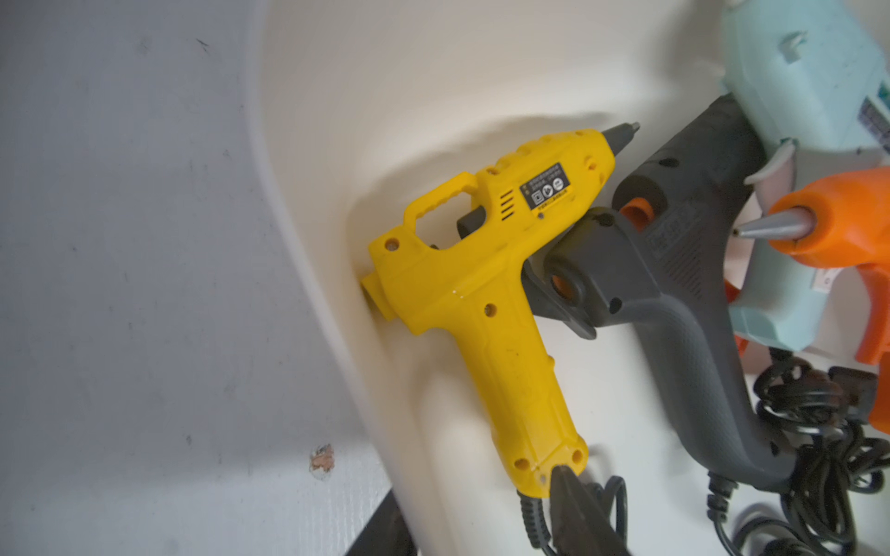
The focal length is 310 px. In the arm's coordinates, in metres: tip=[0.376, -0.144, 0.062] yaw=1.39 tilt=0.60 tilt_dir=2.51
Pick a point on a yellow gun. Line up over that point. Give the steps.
Yellow gun: pixel (455, 288)
Where the gripper would land: (429, 416)
Gap right in the picture ≈ 0.001 m
Gap up in the picture ≈ 0.049 m
Picture right, in the arm's axes = (cos(yaw), sin(yaw)) = (cos(1.39), sin(1.39)) = (0.180, 0.984)
Picture up, in the arm's axes = (-sin(yaw), cos(yaw)) = (-0.984, 0.180)
Move = gap right × picture right + gap up × picture up = 0.001 × (0.180, 0.984) + 0.049 × (-0.984, 0.180) = (-0.048, 0.010) m
New position = tip + move = (0.376, -0.144) + (-0.048, 0.010) = (0.328, -0.134) m
Length of the move = √((-0.048)² + 0.010²) = 0.049 m
Already lined up (within 0.02 m)? 0.049 ≥ 0.02, so no
